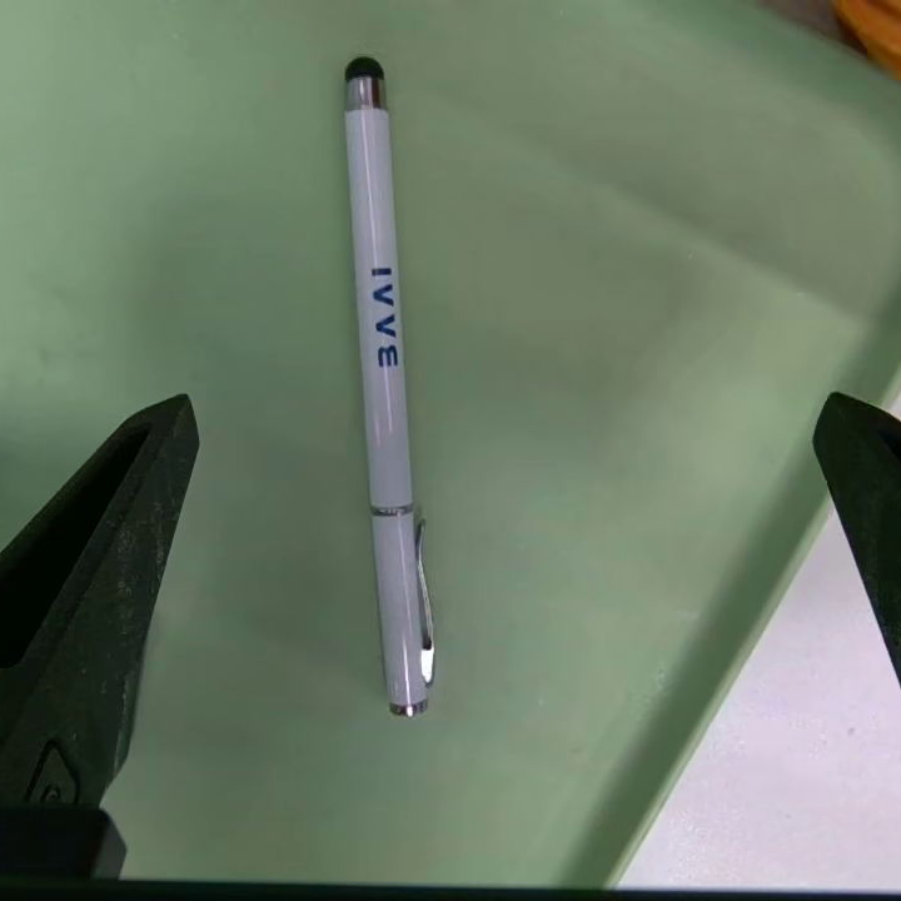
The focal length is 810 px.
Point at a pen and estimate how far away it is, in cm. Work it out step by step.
Pixel: (396, 523)
Endpoints: (359, 58), (413, 715)
Size in the image = √((413 − 359)² + (715 − 58)²) = 659 px
Actual size ≈ 14.6 cm
Distance from the camera = focal length × actual size ÷ size in the image = 810 × 14.6 ÷ 659 = 17.9 cm
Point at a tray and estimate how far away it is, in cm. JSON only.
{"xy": [51, 167], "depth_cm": 17.3}
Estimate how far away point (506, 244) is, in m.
0.177
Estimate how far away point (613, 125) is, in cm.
17.3
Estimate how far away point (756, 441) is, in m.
0.183
